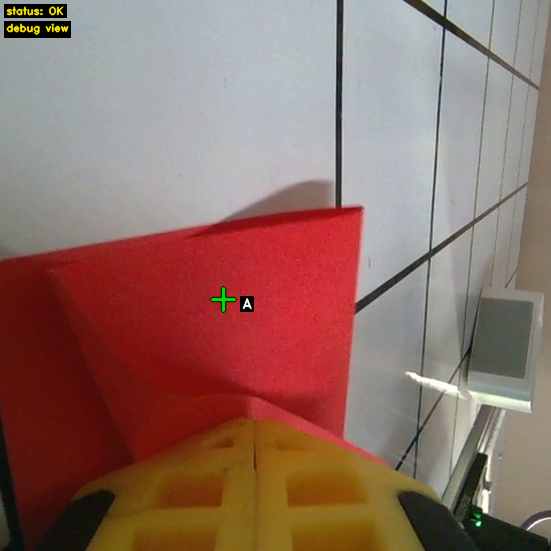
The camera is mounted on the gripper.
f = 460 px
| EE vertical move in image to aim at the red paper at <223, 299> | Up. |
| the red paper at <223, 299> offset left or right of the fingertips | 0.2 inches to the left. |
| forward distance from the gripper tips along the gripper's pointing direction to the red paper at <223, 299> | 0.2 inches. |
